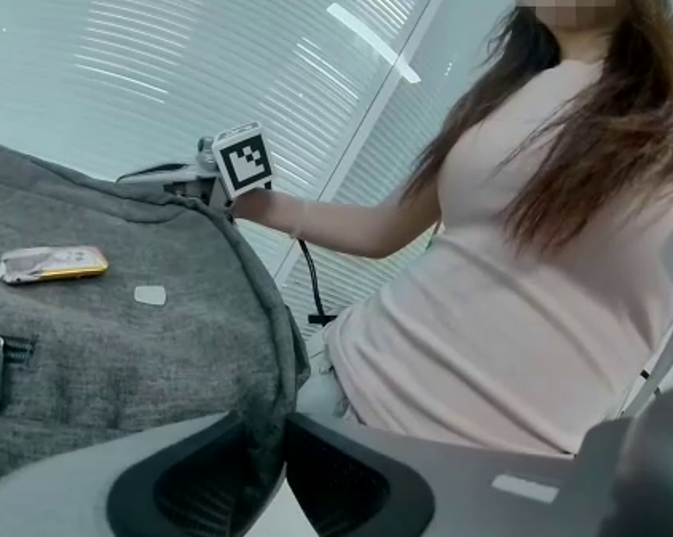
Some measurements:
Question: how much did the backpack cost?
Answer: can't tell from the photo

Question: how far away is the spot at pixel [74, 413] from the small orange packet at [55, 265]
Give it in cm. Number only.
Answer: 9.6

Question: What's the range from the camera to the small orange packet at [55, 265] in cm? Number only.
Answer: 7.9

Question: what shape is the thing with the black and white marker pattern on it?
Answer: it looks like a box or cube with square faces.

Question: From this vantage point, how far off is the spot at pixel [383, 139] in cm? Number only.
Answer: 67.3

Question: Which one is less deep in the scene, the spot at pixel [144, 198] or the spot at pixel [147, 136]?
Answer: spot at pixel [144, 198]

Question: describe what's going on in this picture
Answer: a person with long brown hair in a pale pink top is standing next to a grey fabric bag, with one arm reaching out behind it. a small packet with a yellow-orange edge lies on the bag, and the dark gripper jaws show at the bottom. behind them are glass panels with blinds.

